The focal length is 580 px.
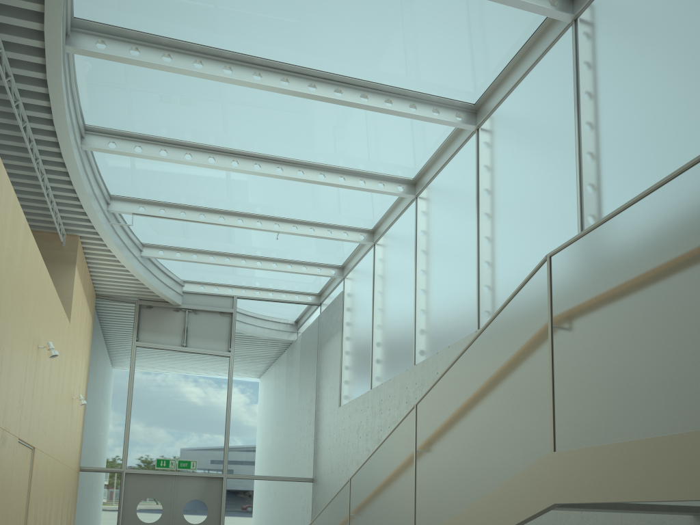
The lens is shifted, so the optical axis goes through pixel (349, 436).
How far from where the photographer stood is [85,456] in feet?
37.3

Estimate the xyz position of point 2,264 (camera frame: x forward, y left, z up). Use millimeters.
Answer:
(4958, 2968, 1464)

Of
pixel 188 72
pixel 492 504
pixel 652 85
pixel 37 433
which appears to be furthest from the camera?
pixel 37 433

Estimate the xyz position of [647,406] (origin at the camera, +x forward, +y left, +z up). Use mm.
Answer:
(2275, -1166, 117)

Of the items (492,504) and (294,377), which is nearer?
(492,504)

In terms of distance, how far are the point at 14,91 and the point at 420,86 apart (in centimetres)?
424

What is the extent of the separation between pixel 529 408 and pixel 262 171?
20.6 ft

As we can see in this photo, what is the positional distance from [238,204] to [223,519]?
6.19 m

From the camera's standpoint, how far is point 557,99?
18.1 feet

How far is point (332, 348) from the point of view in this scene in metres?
12.1

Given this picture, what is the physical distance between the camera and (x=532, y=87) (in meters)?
5.93

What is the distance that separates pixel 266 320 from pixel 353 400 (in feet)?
11.8

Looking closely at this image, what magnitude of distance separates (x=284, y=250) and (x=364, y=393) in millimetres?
3207

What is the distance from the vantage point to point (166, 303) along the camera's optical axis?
12221mm

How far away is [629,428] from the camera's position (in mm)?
2352

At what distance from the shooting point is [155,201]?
29.3 ft

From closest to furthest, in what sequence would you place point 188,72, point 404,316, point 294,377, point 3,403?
point 3,403 < point 188,72 < point 404,316 < point 294,377

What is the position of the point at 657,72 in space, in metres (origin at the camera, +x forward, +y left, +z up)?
(4.39, -2.32, 2.75)

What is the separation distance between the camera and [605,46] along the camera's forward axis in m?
4.95

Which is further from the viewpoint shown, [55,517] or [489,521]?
[55,517]

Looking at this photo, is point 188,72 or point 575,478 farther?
point 188,72

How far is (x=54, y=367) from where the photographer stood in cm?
775

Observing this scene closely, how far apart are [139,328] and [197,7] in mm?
7490
